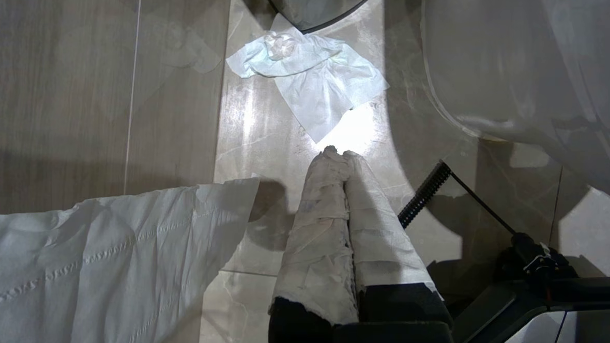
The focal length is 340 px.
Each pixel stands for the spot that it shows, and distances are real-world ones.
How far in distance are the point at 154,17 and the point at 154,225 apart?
26.2 cm

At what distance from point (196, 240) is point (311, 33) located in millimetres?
454

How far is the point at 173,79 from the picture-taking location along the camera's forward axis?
0.408 m

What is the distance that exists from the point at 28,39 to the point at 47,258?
0.596ft

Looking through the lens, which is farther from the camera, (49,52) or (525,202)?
(525,202)

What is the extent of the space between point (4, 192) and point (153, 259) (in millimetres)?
112

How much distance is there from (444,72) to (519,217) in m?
0.307

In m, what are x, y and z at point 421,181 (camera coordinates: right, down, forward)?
(0.214, 0.017, 0.612)

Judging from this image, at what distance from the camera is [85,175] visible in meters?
0.280

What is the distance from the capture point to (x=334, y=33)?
23.58 inches

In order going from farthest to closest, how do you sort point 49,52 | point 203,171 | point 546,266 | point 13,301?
point 203,171
point 546,266
point 49,52
point 13,301

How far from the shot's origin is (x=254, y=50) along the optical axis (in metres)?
0.592

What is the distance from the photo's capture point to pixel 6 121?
20.7 centimetres

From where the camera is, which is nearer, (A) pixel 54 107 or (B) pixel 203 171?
(A) pixel 54 107

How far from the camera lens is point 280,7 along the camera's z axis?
55.0cm

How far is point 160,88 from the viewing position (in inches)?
14.90

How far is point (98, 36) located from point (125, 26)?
3.8cm

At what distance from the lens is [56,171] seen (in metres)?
0.248

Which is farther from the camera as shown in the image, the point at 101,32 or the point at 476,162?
the point at 476,162

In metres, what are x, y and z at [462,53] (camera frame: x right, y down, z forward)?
(0.231, -0.172, 0.486)

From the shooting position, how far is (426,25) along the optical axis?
581mm

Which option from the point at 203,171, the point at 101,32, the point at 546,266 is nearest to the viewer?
the point at 101,32

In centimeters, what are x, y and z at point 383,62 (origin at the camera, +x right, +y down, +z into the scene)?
(14.1, -19.5, 60.3)
